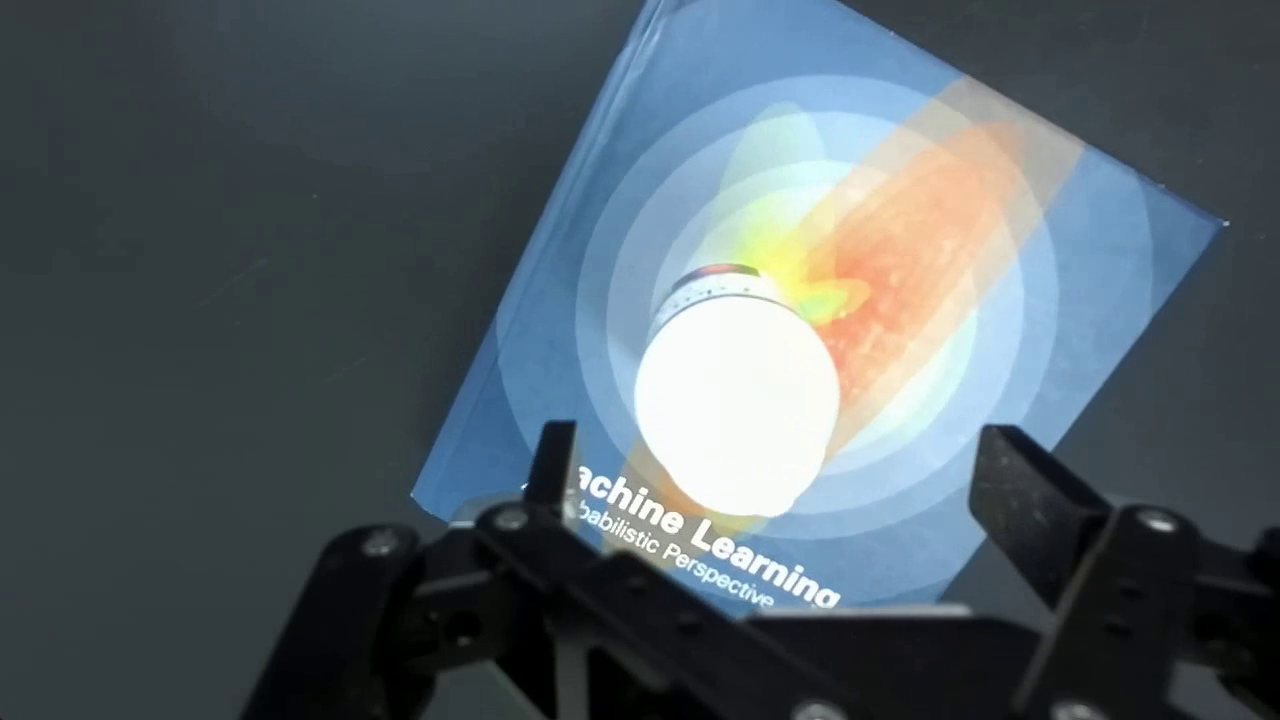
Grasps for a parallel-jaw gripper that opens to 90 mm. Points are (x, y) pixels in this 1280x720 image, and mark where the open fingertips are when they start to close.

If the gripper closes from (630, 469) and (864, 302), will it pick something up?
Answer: Yes

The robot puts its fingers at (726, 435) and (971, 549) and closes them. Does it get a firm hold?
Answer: No

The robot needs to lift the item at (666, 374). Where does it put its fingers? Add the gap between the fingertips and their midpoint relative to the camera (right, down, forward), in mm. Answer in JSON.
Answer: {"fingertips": [[601, 398], [871, 363]], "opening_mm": 77, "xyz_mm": [25, 5, 208]}

